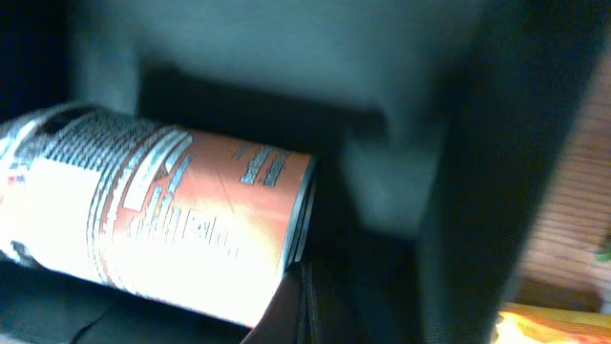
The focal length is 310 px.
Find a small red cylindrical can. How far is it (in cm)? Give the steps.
Pixel: (154, 208)
Opposite edges: (128, 291), (165, 125)
Size in the image = √((165 - 128)² + (291 - 125)²) = 170 px
Real size ≈ 6.0 cm
Depth = focal length × real size / size in the image = 310 × 6.0 / 170 = 10.9 cm
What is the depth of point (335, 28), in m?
0.13
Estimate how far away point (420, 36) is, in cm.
12.8
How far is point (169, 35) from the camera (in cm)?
14.6
